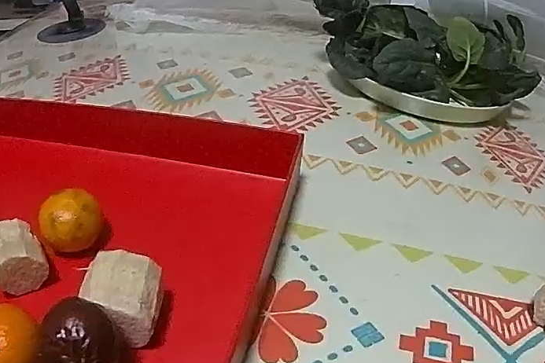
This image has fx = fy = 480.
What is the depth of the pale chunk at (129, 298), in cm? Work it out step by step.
Actual span ≈ 3.4 cm
Opposite edges: (82, 285), (159, 307)
Apparent span = √((159 - 82)² + (307 - 285)²) = 80 px
Depth = focal length × actual span / apparent span = 480 × 3.4 / 80 = 20.4 cm
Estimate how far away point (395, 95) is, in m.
0.357
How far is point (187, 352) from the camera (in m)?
0.204
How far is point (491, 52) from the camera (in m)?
0.338
